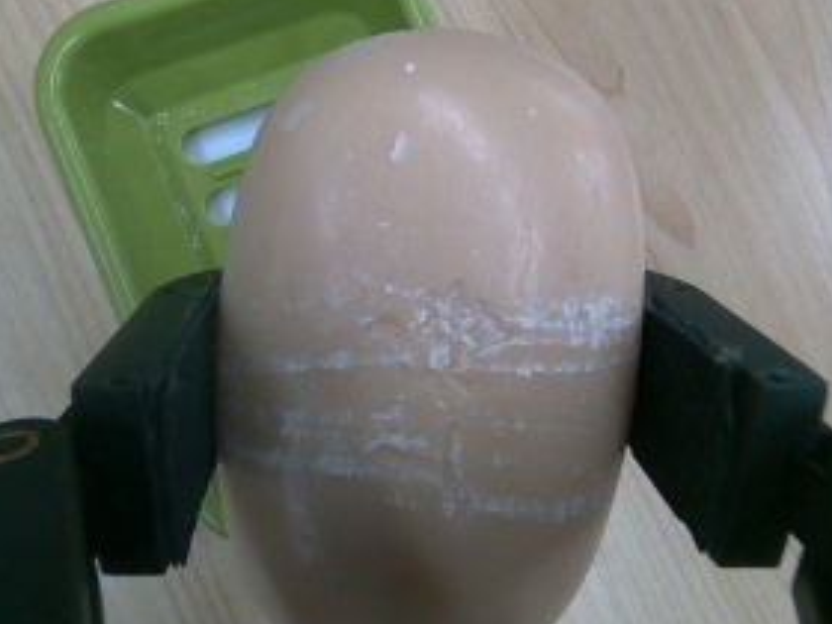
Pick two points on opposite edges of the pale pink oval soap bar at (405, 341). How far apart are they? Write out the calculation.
True span: about 5.5 cm
Edges: (221, 341), (637, 341)
Span in the image = 637 - 221 = 416 px
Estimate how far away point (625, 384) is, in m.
0.09
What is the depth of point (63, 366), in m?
0.17
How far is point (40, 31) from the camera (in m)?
0.18
